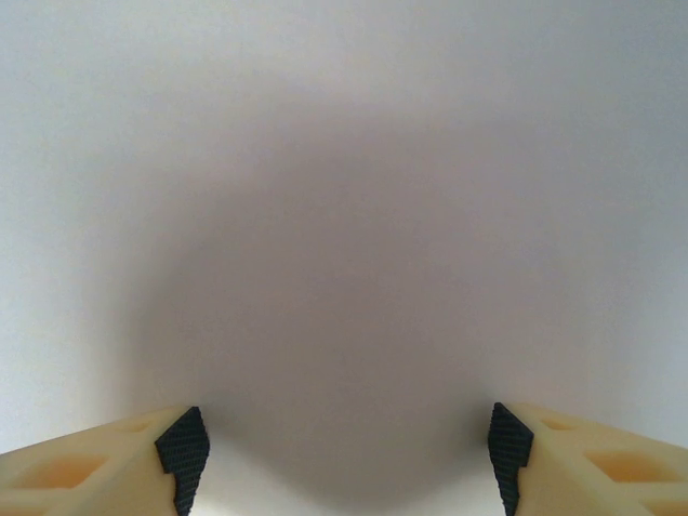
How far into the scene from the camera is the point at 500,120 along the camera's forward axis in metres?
0.086

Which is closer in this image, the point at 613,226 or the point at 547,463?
the point at 547,463

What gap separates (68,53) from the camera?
8.2 cm

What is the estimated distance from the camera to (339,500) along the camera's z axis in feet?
0.315

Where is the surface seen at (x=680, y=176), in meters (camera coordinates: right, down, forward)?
(0.071, -0.017, 0.089)

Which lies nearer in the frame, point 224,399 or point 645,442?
point 645,442

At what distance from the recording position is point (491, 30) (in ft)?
0.275

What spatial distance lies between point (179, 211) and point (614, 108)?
0.092 meters

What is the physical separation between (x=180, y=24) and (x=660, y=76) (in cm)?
9.6

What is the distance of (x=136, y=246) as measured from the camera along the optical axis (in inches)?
3.43

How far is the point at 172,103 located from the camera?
0.275ft

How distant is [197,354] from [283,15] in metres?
0.071

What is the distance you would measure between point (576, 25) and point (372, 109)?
4.4 cm

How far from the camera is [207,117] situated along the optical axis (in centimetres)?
8.4

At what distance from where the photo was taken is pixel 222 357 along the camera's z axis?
91 mm

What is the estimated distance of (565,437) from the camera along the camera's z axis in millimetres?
71

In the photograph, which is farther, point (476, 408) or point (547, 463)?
point (476, 408)

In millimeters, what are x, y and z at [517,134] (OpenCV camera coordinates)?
(35, -25, 87)

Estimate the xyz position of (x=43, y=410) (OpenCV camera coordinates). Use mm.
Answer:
(-65, 33, 91)

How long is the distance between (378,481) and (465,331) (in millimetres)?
40
